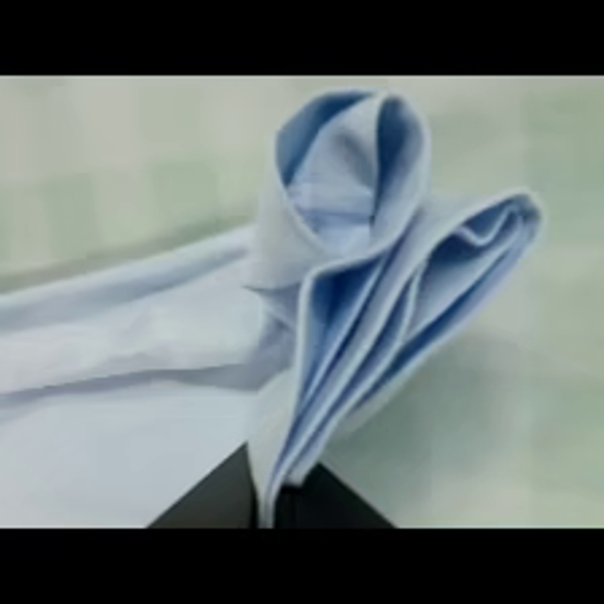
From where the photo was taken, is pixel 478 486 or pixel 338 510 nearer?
pixel 338 510

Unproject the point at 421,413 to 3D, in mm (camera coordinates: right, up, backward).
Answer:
(61, -30, -234)

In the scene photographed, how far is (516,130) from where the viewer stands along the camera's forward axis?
0.20 meters

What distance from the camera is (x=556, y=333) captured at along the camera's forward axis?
8.03 inches

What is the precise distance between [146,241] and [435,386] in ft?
0.47

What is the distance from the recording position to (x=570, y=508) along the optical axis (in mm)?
210

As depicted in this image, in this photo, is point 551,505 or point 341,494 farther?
point 551,505

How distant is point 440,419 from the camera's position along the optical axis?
23.1 cm

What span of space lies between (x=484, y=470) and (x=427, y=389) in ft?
0.12

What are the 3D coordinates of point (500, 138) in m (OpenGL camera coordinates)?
(0.079, 0.065, -0.205)

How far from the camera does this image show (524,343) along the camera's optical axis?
210 millimetres

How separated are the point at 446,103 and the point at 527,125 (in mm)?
28

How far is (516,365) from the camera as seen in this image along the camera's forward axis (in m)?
0.21

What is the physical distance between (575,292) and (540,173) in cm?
4.0

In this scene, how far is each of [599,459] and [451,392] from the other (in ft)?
0.17

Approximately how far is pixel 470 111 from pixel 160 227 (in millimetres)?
138

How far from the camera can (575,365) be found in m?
0.20

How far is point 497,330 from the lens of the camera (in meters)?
0.21

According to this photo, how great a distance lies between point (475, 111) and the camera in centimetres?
20.8

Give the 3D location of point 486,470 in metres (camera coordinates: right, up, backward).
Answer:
(0.081, -0.049, -0.224)
